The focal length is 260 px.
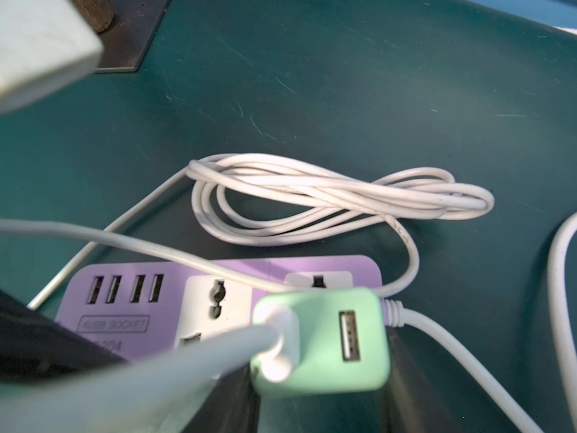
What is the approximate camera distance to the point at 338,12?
24.8cm

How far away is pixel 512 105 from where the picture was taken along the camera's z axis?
182mm

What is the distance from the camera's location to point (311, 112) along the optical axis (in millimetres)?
205

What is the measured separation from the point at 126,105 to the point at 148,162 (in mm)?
67

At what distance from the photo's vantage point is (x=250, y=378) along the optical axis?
0.268 ft

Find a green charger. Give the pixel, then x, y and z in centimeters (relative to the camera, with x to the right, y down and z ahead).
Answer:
(321,343), at (1.0, 3.5, 7.8)

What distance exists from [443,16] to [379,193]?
0.22 metres

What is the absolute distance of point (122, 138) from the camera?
0.717ft

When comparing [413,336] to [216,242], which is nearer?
[413,336]

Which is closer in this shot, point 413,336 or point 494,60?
point 413,336

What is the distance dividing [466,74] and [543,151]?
85mm

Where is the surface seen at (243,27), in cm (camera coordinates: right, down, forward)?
(-4.4, -17.9, 25.6)

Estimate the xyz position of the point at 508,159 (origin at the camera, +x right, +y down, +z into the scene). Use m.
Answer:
(0.158, -0.038, 0.166)

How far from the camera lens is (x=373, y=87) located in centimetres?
20.6

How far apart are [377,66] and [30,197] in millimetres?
288

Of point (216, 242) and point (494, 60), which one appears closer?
point (216, 242)

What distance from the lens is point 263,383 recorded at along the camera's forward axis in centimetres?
7.7

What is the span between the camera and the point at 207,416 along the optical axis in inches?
2.76
